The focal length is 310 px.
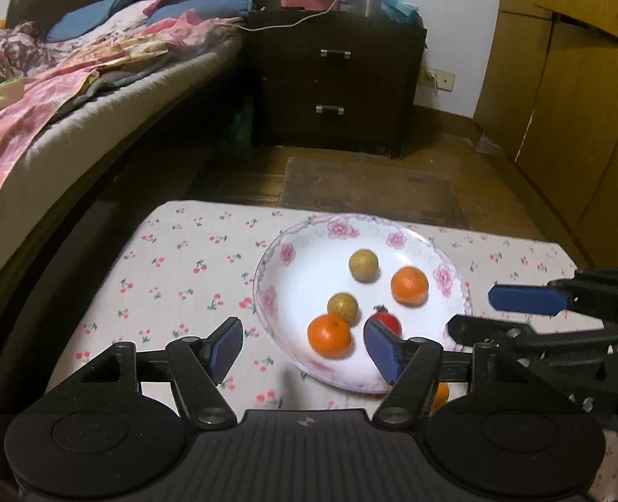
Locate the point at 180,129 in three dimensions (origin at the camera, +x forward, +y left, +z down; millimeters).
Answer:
(486, 230, -220)

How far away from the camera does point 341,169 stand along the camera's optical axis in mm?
467

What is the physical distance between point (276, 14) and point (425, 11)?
27.86 inches

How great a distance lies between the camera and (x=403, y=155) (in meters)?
1.092

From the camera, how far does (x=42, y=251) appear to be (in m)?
0.203

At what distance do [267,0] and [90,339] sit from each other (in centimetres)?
121.6

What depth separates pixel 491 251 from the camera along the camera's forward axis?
325 mm

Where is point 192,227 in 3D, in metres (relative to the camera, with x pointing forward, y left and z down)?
(0.329, 0.132, -0.027)

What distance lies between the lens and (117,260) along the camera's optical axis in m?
0.282

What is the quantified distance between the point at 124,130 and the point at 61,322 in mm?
242

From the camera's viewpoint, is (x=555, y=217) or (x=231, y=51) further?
(x=555, y=217)

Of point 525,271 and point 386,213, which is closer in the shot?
point 525,271

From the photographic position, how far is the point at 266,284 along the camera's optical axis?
247mm

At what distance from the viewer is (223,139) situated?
34.74 inches

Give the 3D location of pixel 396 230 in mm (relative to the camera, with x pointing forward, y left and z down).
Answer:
(303, -90, -21)

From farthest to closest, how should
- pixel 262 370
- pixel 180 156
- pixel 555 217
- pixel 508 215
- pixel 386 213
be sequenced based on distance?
pixel 508 215
pixel 555 217
pixel 180 156
pixel 386 213
pixel 262 370

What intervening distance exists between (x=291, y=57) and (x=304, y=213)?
72.5cm

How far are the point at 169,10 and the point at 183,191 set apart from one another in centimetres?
80.0

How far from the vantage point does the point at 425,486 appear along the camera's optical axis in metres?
0.036

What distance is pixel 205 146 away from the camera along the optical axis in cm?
61.2

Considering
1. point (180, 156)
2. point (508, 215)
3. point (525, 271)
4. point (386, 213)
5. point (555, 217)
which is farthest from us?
point (508, 215)

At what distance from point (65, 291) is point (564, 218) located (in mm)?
1129

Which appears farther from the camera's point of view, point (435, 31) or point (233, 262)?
point (435, 31)
